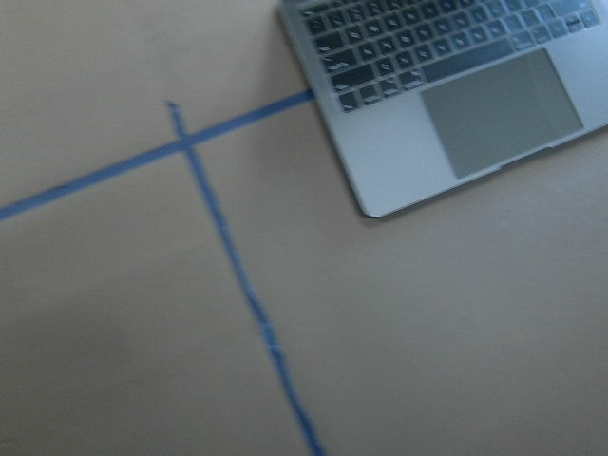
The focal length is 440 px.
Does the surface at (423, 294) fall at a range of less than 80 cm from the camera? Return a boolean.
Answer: true
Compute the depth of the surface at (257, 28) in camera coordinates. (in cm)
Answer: 40 cm or so.
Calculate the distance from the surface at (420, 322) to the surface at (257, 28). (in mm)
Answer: approx 293 mm
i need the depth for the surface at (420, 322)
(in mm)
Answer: The surface at (420, 322) sits about 366 mm away.
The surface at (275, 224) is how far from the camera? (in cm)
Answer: 37 cm or so.
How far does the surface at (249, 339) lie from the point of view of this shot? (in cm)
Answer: Maybe 35 cm.
